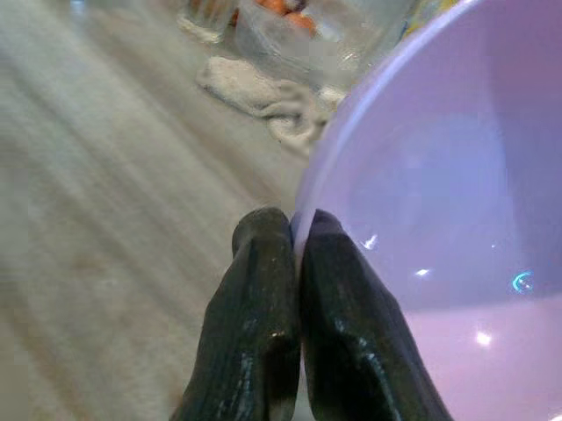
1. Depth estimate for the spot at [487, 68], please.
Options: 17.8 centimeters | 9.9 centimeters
9.9 centimeters
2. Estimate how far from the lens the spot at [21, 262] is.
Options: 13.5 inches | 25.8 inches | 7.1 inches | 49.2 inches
7.1 inches
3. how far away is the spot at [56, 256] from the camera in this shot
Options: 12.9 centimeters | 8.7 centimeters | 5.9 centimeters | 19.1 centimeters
19.1 centimeters
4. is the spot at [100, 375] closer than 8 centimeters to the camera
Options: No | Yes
No
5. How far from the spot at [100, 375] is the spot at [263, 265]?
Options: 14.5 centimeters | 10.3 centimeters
14.5 centimeters
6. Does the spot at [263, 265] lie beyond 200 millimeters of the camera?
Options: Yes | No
No
